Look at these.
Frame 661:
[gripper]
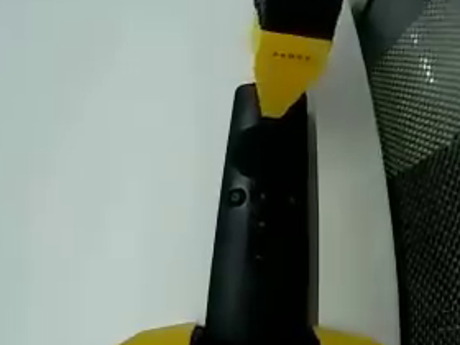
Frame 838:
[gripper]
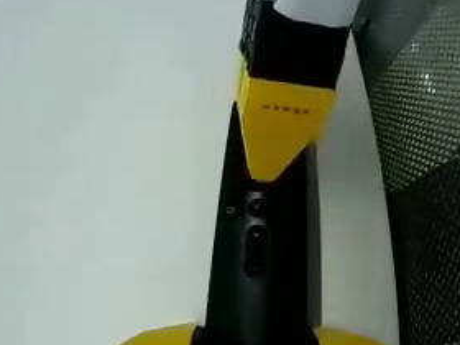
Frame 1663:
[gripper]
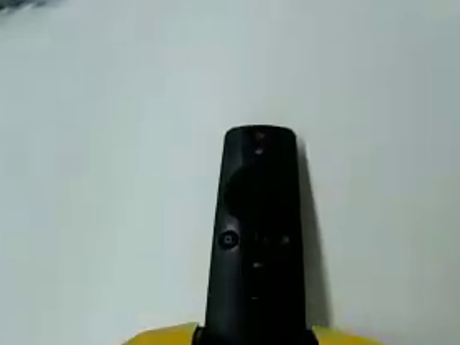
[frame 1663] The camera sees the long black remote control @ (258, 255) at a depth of 12.3 cm.
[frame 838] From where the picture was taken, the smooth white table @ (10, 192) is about 17.6 cm away.
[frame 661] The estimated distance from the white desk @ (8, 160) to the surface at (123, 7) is 15.6 cm.
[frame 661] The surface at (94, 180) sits 17.2 cm from the camera.
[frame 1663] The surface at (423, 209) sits 15.2 cm from the camera.
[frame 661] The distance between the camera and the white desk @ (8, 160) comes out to 18.4 cm.
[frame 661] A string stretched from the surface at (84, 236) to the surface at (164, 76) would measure 10.7 cm.
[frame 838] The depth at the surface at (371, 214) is 15.1 cm.
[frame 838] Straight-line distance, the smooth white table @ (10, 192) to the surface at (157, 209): 9.6 cm.
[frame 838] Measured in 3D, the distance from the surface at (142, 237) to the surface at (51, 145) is 9.0 cm.
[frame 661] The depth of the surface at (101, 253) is 15.1 cm.
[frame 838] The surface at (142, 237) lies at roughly 15.7 cm from the camera.
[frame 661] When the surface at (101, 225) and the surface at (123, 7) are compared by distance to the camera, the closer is the surface at (101, 225).
